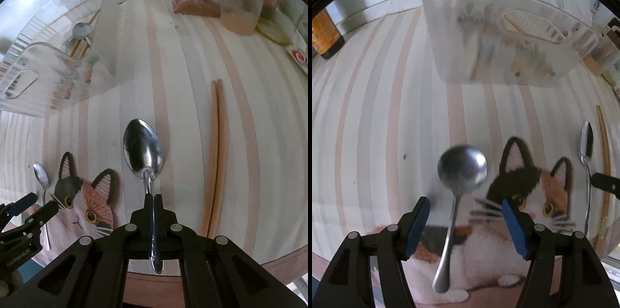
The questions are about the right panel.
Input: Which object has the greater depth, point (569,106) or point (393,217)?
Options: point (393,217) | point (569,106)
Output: point (569,106)
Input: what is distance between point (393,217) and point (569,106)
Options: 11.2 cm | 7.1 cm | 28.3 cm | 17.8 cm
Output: 17.8 cm
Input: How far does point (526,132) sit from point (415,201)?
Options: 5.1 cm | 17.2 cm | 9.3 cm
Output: 9.3 cm
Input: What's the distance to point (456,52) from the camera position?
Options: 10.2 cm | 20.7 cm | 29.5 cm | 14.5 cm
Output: 10.2 cm
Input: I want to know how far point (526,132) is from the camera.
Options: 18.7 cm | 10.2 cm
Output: 10.2 cm
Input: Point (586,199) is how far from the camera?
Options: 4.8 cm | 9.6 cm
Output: 9.6 cm
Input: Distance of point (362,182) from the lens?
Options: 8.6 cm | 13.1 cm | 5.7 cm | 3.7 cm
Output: 8.6 cm
